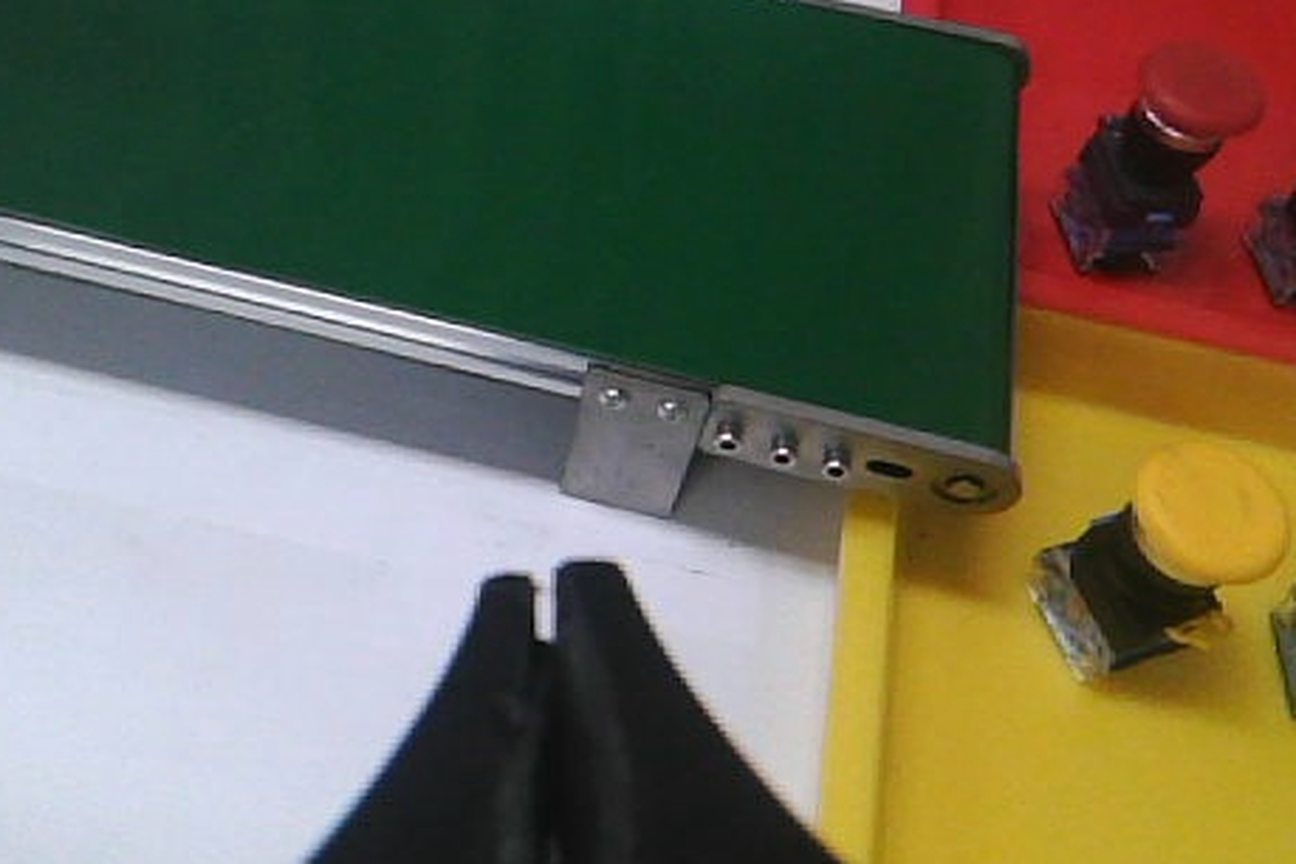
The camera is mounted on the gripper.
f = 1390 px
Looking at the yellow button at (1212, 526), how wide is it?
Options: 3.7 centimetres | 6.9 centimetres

3.7 centimetres

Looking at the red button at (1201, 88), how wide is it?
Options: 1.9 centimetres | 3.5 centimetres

3.5 centimetres

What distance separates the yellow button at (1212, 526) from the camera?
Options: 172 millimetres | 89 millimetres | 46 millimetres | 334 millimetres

334 millimetres

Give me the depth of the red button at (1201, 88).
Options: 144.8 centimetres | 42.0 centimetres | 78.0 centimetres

42.0 centimetres

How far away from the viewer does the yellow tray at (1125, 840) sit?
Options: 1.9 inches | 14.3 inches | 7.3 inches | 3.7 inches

14.3 inches

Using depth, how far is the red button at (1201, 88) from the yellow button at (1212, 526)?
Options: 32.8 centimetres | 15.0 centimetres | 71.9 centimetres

15.0 centimetres

